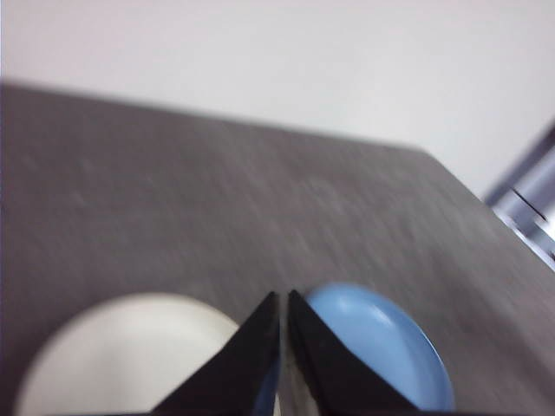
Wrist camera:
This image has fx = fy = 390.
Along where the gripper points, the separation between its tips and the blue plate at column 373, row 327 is 0.320 metres.
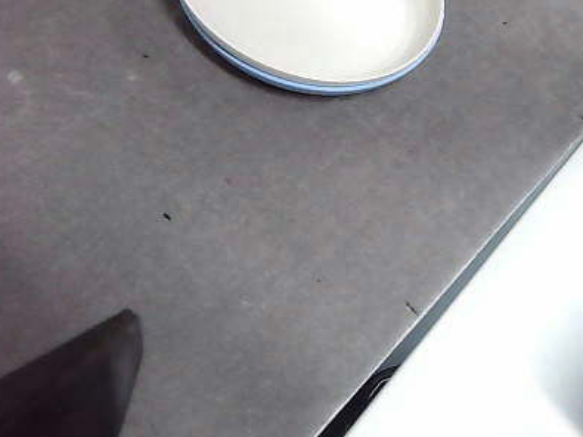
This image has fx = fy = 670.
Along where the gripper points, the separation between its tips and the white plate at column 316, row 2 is 0.411 metres.
